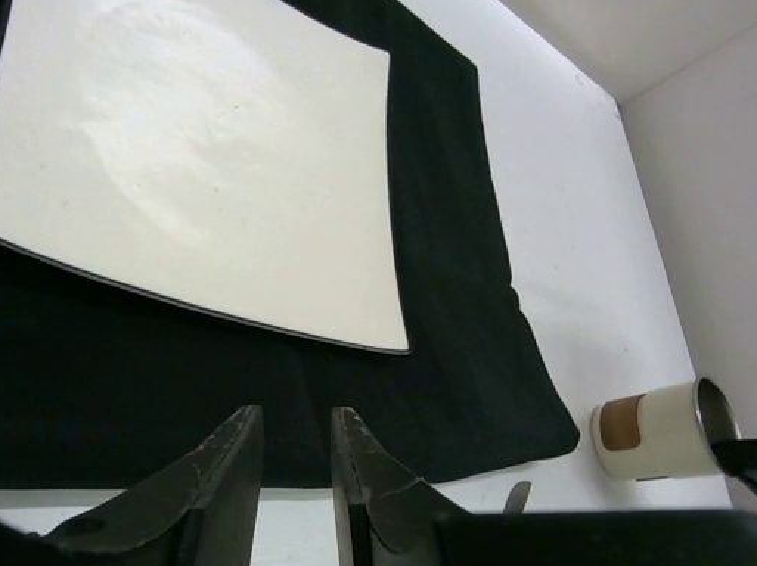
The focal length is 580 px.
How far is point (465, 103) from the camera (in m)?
0.478
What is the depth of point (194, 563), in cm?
7.5
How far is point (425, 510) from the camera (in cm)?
8.1
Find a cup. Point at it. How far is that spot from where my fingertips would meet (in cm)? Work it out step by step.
Where the fingertips would meet: at (304, 420), depth ≈ 14.9 cm
Cup: at (655, 434), depth ≈ 43.7 cm
Ahead = object depth − fingertip depth = 43.7 − 14.9 = 28.8 cm
Right of the fingertips ≈ 25.6 cm
Down from the fingertips ≈ 4.2 cm
Straight-line distance = √(ahead² + right² + down²) = √(28.8² + 25.6² + 4.2²) = 38.8 cm
